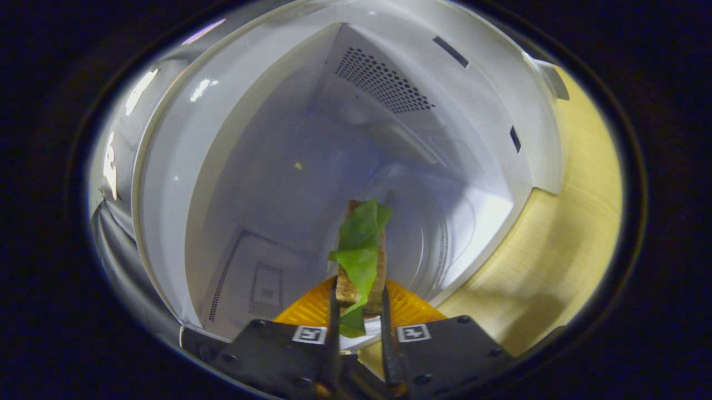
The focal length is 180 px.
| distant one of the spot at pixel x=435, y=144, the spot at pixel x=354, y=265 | The spot at pixel x=435, y=144 |
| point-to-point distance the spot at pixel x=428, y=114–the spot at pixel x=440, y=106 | 0.7 inches |
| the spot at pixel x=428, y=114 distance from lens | 3.6 inches |
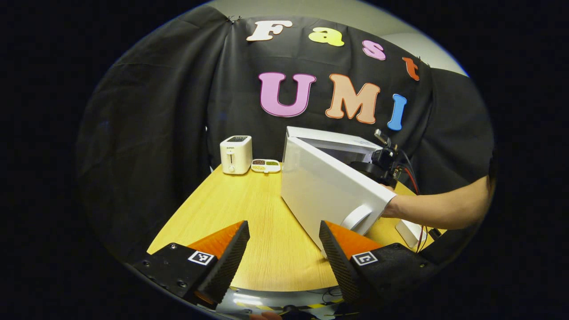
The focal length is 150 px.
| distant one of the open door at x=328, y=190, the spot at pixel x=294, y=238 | The spot at pixel x=294, y=238 |
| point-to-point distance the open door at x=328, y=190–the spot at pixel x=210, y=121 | 29.5 inches |
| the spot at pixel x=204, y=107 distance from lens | 24.7 inches |
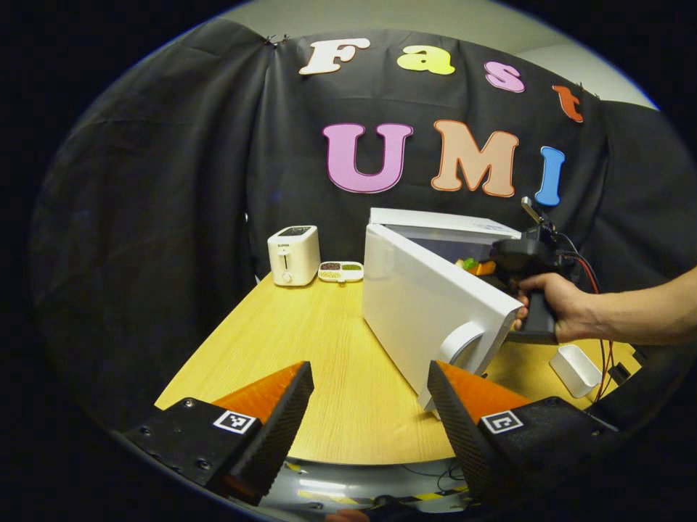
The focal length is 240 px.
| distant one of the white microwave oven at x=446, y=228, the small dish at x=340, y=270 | The small dish |
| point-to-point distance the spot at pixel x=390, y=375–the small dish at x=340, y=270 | 17.8 inches |
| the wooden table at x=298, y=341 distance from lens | 17.0 inches |
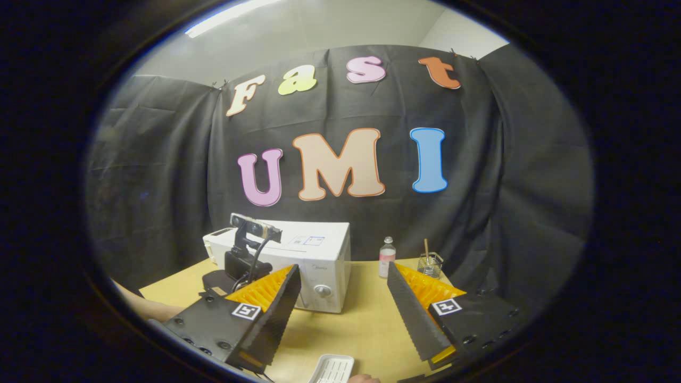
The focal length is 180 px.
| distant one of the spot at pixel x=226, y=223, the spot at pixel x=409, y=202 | The spot at pixel x=226, y=223 |
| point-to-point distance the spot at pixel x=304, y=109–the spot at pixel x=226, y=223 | 33.5 inches |
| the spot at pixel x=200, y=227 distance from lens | 30.1 inches |
